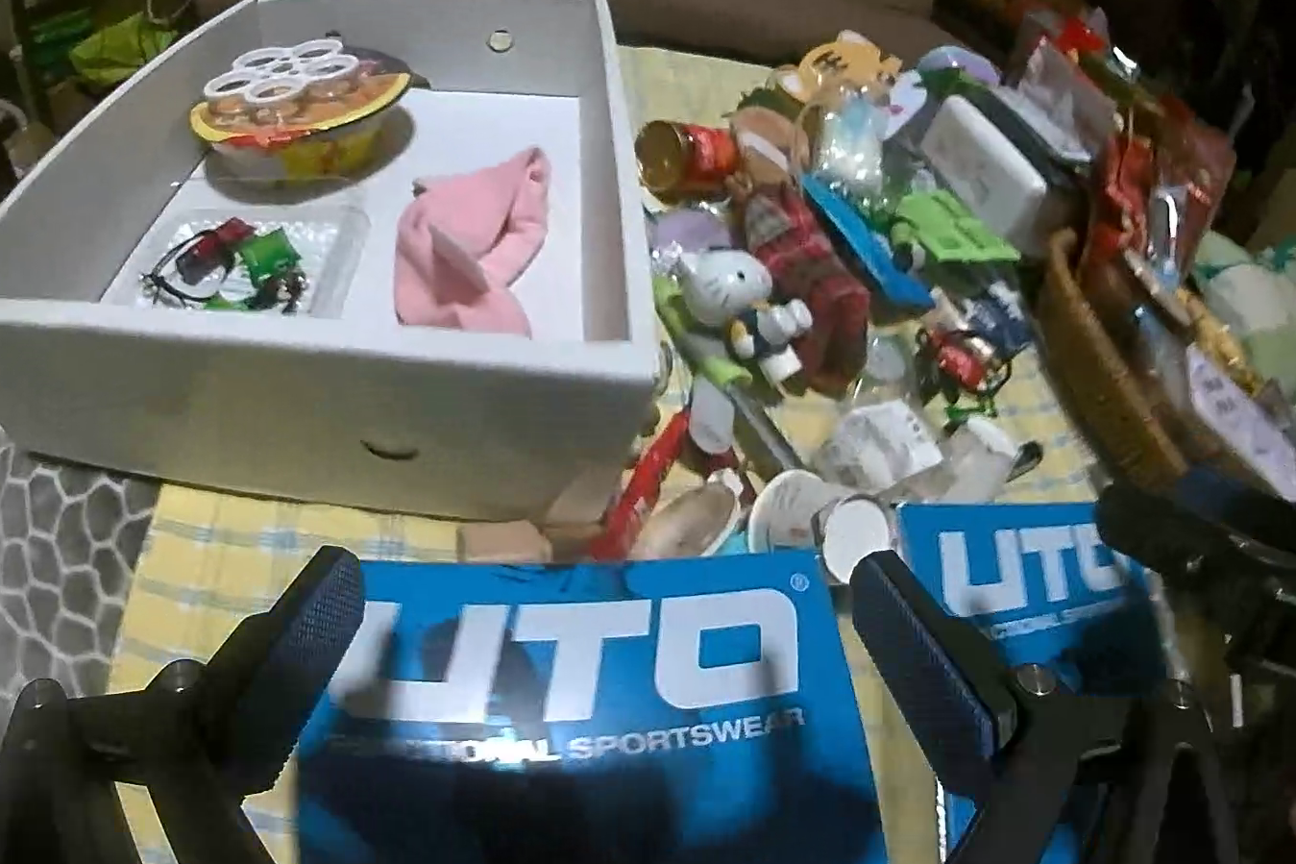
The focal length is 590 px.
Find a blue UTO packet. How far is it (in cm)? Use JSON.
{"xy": [582, 712], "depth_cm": 14.3}
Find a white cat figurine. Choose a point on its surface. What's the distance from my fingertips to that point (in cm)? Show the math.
Where the fingertips would meet: pixel (606, 532), depth ≈ 13.1 cm
White cat figurine: pixel (741, 308), depth ≈ 27.5 cm
Ahead = object depth - fingertip depth = 27.5 - 13.1 = 14.4 cm
Right of the fingertips ≈ 6.4 cm
Down from the fingertips ≈ -6.8 cm
Straight-line distance = sqrt(ahead^2 + right^2 + down^2) = sqrt(14.4^2 + 6.4^2 + (-6.8)^2) = 17.2 cm
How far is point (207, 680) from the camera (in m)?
0.060
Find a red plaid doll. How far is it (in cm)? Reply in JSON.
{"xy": [800, 259], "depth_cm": 29.2}
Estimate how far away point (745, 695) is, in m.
0.151
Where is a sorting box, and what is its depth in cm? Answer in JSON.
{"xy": [314, 403], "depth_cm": 17.0}
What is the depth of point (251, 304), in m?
0.275
